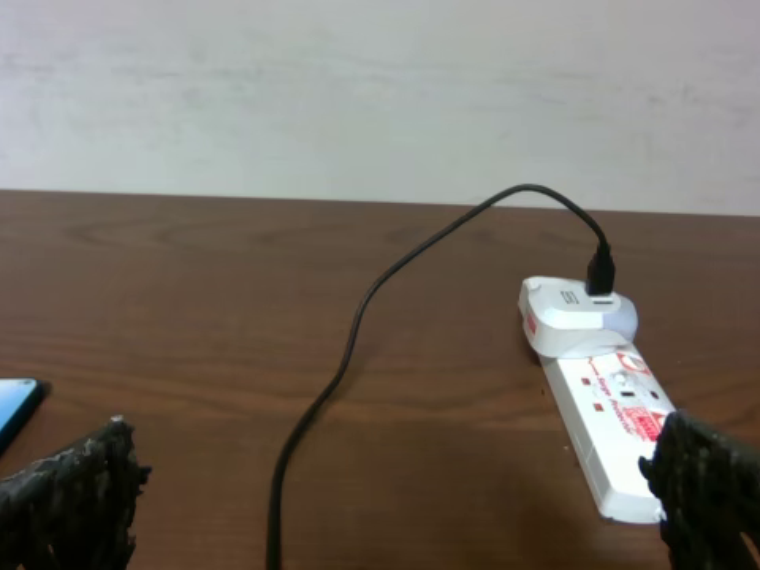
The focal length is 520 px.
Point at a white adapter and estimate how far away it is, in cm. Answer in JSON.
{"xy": [613, 401], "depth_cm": 30.5}
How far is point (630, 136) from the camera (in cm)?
57.8
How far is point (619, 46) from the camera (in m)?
0.529
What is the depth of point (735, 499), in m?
0.070
